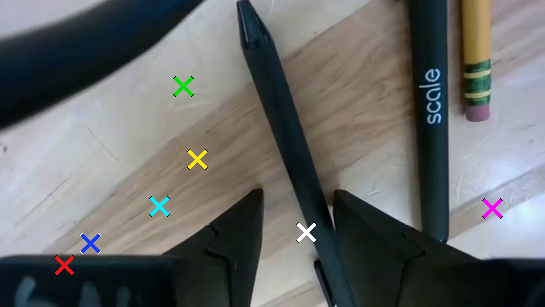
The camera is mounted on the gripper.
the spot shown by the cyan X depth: 4 in
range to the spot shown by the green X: 3 in
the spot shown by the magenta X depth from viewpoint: 4 in
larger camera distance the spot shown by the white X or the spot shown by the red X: The spot shown by the white X
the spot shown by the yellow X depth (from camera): 4 in
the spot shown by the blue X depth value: 4 in
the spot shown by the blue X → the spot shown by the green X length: 3 in
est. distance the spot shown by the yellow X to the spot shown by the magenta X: 5 in
